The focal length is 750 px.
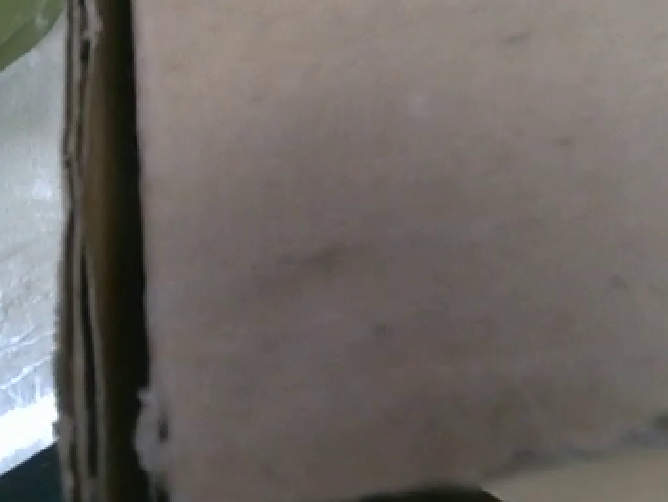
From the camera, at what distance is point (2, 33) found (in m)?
0.205

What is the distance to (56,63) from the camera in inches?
9.13

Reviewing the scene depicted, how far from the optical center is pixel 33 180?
0.224 metres

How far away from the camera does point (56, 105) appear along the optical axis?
229 mm

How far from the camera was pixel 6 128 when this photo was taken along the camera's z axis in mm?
226

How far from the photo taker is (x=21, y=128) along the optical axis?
0.743 feet

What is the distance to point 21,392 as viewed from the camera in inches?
8.31
